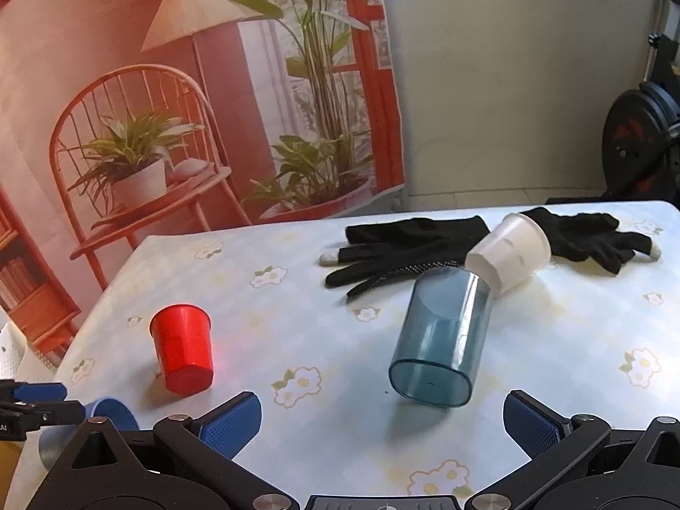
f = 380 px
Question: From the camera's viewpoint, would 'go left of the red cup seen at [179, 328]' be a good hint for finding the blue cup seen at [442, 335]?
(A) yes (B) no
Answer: (B)

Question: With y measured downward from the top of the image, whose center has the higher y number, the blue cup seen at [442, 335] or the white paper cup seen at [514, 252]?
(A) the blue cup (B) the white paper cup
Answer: (A)

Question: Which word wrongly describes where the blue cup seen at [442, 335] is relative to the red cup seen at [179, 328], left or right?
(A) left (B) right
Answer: (A)

